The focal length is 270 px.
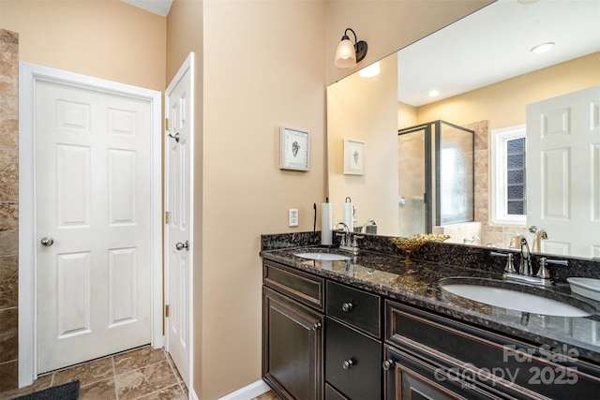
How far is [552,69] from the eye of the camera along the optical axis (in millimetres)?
1080

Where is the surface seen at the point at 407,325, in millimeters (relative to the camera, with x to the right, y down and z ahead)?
(366, 429, 914)

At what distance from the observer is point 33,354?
5.89ft

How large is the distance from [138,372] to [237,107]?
1974 millimetres

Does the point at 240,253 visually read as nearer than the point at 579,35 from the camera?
No

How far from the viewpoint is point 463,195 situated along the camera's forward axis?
1335 millimetres

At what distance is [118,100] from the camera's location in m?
2.14

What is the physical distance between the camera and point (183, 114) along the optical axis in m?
1.84

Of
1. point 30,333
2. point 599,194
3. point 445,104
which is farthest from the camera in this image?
point 30,333

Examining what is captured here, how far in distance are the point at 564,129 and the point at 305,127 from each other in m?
1.36

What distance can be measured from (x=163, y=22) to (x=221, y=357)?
2.65 meters

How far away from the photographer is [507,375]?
2.26 feet

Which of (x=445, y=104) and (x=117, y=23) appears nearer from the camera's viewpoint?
(x=445, y=104)

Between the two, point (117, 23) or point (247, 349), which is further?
point (117, 23)

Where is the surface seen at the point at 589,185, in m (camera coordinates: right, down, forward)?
(1.08, -0.05, 1.00)

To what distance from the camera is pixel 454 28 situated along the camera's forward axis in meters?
1.37

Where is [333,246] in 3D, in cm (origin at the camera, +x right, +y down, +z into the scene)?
(24, 34, 193)

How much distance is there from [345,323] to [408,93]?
1.32 metres

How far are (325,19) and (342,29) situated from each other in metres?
0.24

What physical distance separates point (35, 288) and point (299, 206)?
1.87 meters

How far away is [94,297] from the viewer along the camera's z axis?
2049mm

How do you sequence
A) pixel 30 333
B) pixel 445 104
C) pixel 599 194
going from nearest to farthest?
pixel 599 194
pixel 445 104
pixel 30 333

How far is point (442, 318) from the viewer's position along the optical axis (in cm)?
82
